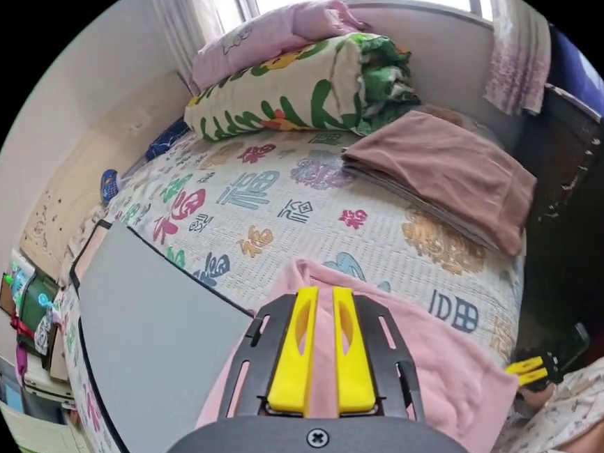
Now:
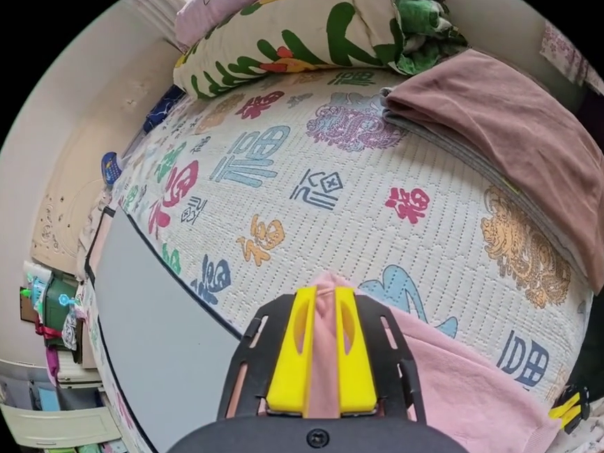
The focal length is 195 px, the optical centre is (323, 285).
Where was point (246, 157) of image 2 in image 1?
[246, 190]
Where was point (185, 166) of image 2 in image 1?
[192, 192]
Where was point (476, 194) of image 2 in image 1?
[400, 210]
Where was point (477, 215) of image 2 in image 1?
[399, 221]
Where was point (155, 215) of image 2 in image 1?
[161, 226]
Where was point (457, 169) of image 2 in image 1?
[387, 196]
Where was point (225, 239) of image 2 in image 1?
[227, 241]
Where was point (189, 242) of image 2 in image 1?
[195, 245]
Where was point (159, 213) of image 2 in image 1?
[167, 224]
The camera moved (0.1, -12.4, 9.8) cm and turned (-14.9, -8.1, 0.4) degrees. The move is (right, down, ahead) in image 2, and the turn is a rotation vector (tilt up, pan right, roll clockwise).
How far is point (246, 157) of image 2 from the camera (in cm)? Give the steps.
Match in image 1: (246, 190)
Lens distortion: too large to triangulate
Depth ≈ 31.7 cm
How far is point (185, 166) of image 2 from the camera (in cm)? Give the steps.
Match in image 1: (192, 192)
Lens distortion: too large to triangulate
Depth ≈ 39.9 cm
